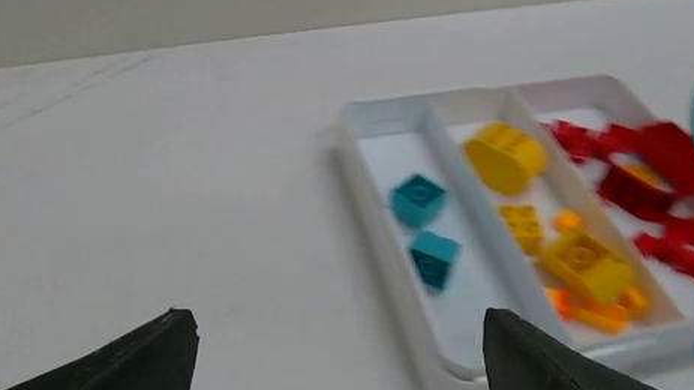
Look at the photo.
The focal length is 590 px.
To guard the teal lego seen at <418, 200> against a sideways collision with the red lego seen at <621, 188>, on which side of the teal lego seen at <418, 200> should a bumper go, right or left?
right
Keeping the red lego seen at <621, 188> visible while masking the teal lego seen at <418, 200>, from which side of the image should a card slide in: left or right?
left
